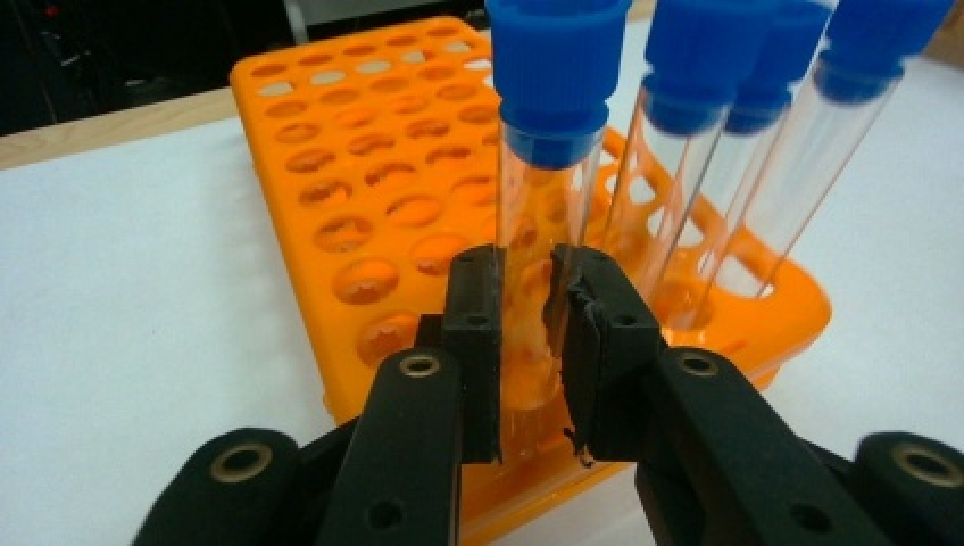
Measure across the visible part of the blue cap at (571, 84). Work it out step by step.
Actual size ≈ 1.4 cm
Endpoints: (494, 84), (615, 84)
Apparent size = 615 − 494 = 121 px
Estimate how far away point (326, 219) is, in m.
0.154
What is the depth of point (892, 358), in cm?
16.8
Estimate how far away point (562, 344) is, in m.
0.085
